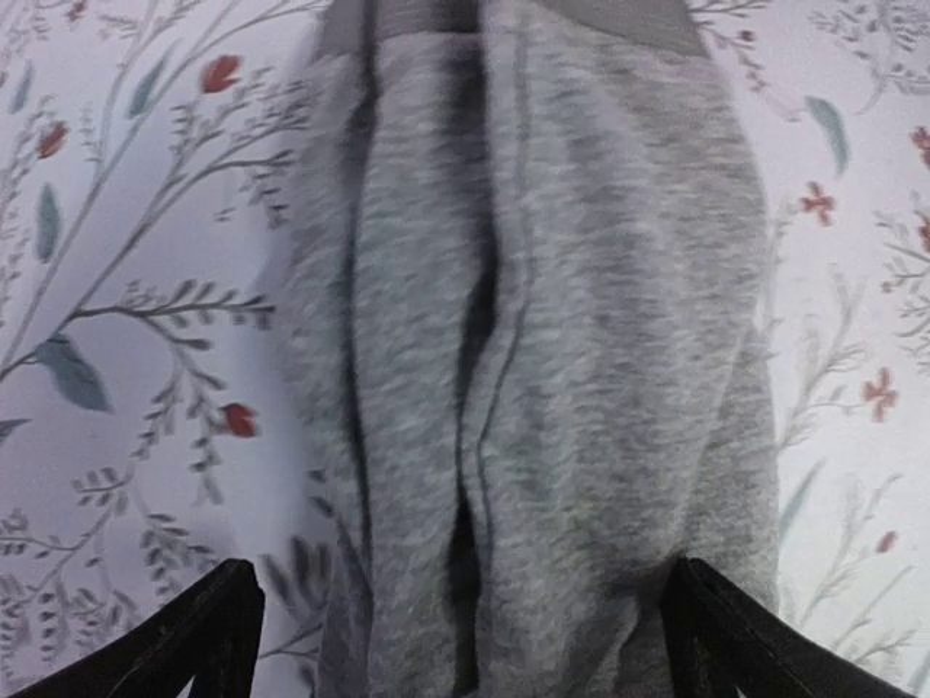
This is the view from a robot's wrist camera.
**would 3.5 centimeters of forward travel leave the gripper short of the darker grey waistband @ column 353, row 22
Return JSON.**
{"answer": true}

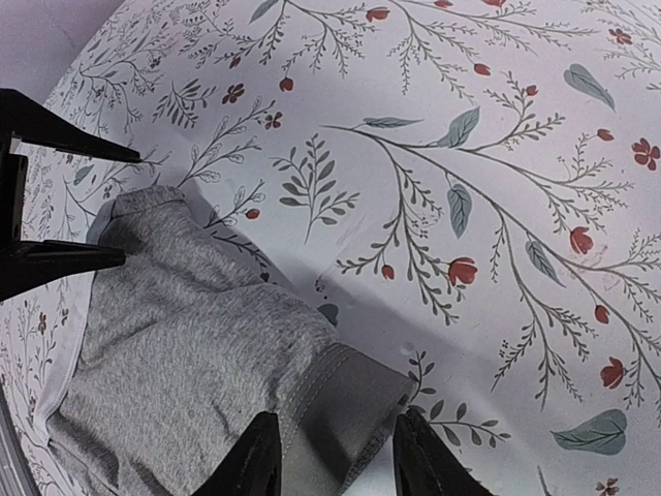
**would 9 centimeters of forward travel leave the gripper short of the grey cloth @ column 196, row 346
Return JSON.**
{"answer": false}

